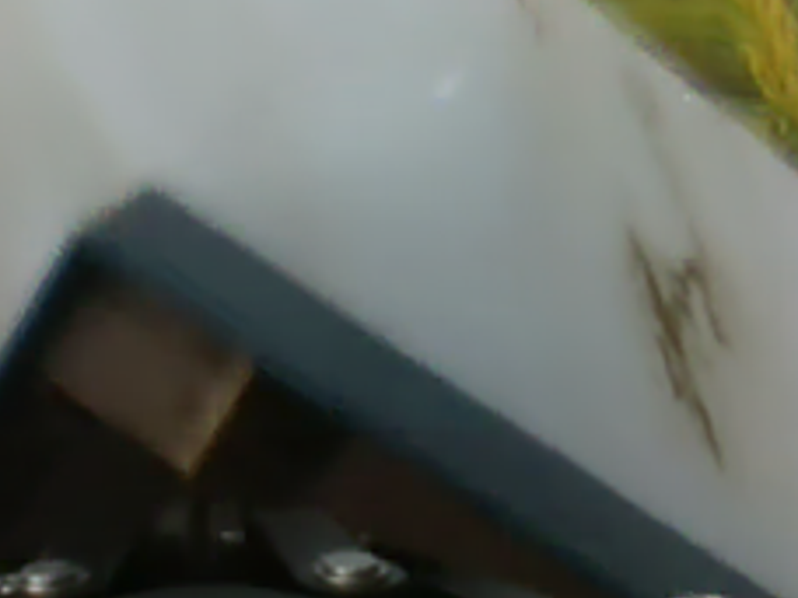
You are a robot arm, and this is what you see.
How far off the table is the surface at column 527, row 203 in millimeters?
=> 0 mm
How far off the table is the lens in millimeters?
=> 289 mm
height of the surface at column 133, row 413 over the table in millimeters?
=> 21 mm
